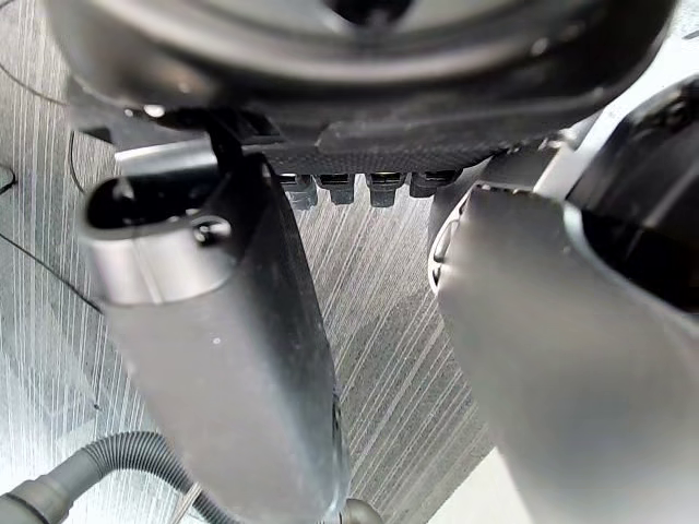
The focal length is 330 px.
The camera sees the point at (59, 71) at a depth of 62.2 centimeters.
Looking through the camera, the point at (614, 147) is about 8.8 centimeters away.
The distance between the camera and the point at (259, 120) comes out to 5.3 centimeters.
The distance between the lens and the point at (553, 427) is 6.8 centimeters.
Between the point at (575, 34) and the point at (593, 257), the more distant from the lens is the point at (593, 257).
